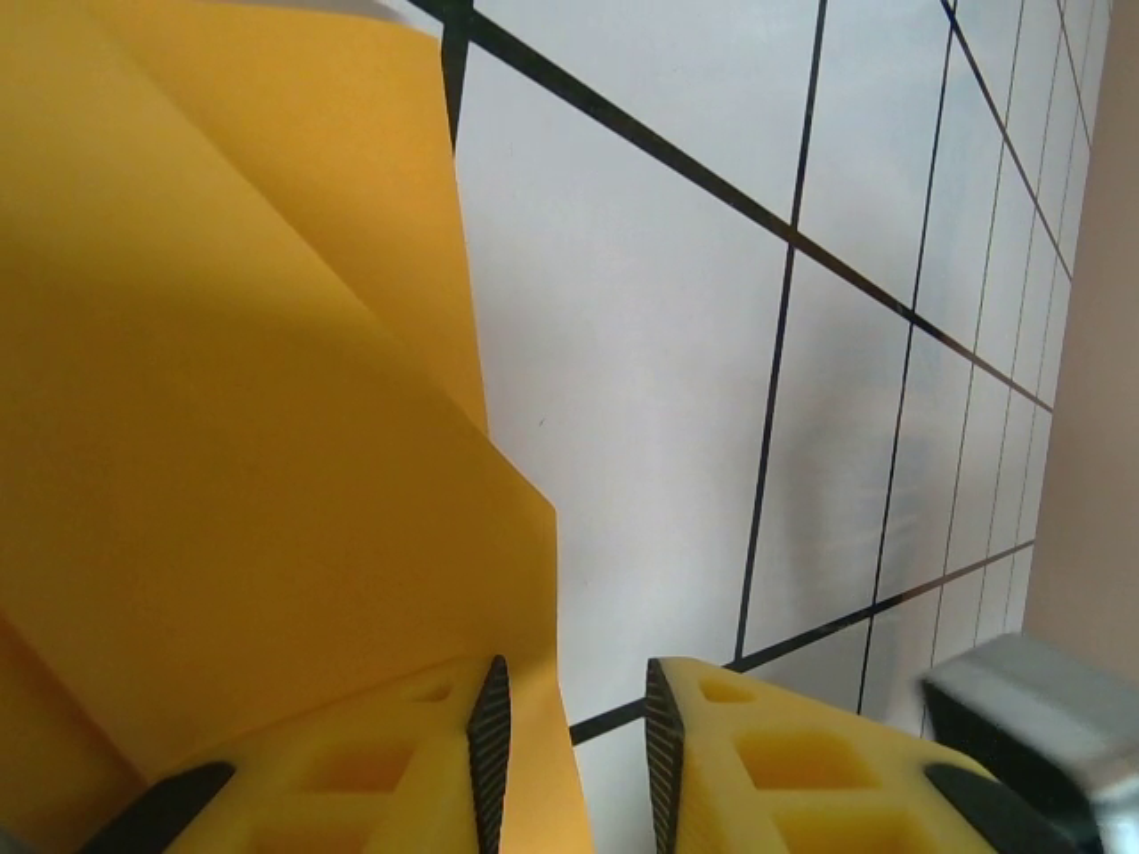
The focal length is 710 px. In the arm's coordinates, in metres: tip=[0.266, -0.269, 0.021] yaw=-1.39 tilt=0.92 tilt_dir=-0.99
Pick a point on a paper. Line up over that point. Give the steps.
Paper: pixel (232, 392)
Going straight down, the gripper lands at: (526, 666)
Gap right in the picture ≈ -0.038 m
Gap up in the picture ≈ 0.042 m
Picture right, in the arm's axes = (cos(yaw), sin(yaw)) = (cos(-1.39), sin(-1.39)) = (0.180, -0.984)
Picture up, in the arm's axes = (-sin(yaw), cos(yaw)) = (0.984, 0.180)
Move = gap right * picture right + gap up * picture up = -0.038 * (0.180, -0.984) + 0.042 * (0.984, 0.180) = (0.034, 0.045) m
Target = tip + move = (0.266, -0.269) + (0.034, 0.045) = (0.300, -0.224) m
Length of the move = sqrt(0.034^2 + 0.045^2) = 0.056 m
Lined up before the move (within 0.02 m)? 0.056 >= 0.02, so no
